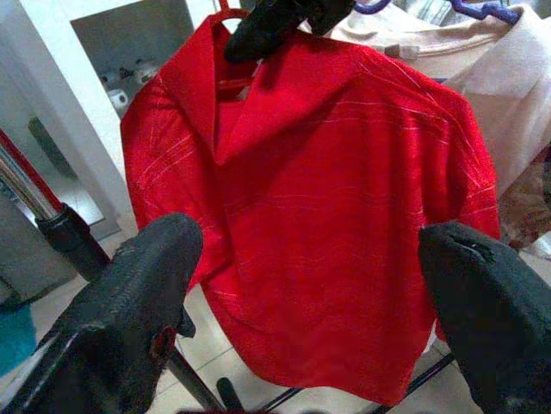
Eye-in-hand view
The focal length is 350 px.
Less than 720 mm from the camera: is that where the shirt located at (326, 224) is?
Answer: yes
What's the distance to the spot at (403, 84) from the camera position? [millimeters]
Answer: I'd say 267 mm.
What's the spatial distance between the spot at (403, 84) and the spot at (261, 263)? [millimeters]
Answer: Roughly 247 mm.
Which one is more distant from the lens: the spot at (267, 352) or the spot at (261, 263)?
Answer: Farther: the spot at (267, 352)
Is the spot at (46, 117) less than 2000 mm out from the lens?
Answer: yes
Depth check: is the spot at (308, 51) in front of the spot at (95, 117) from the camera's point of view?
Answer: yes
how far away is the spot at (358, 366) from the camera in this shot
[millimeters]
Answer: I'd say 490 mm.
